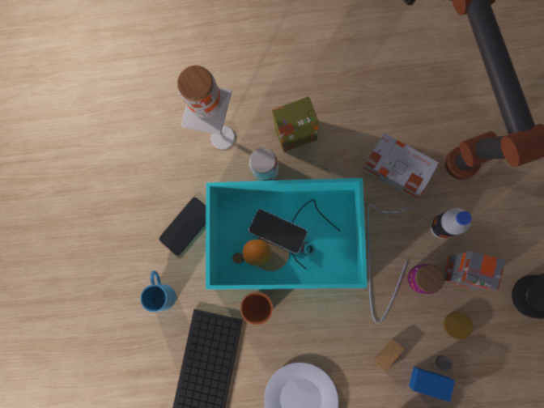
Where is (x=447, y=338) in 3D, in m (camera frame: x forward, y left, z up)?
(1.356, -0.431, -0.332)

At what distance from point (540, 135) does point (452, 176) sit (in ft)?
1.311

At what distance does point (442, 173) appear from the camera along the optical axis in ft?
4.643

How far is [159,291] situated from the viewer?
1.411 metres

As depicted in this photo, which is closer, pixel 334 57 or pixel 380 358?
pixel 380 358

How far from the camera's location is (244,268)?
4.618ft

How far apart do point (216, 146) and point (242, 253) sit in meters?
0.298

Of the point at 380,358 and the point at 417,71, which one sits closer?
the point at 380,358

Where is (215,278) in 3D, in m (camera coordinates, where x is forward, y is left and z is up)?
(1.383, 0.145, -0.190)

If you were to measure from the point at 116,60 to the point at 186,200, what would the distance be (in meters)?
0.456

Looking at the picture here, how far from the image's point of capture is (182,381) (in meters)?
1.362

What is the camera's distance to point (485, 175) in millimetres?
1408

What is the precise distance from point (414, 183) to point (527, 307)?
1.297ft

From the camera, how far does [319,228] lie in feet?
4.628

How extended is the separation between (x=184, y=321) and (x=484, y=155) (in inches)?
32.52

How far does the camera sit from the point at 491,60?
3.593ft

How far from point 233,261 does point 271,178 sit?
0.239 m

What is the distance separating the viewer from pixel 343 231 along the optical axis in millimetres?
1406

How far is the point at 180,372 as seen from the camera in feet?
4.488

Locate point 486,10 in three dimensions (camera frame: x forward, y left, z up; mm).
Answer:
(1130, -437, 395)
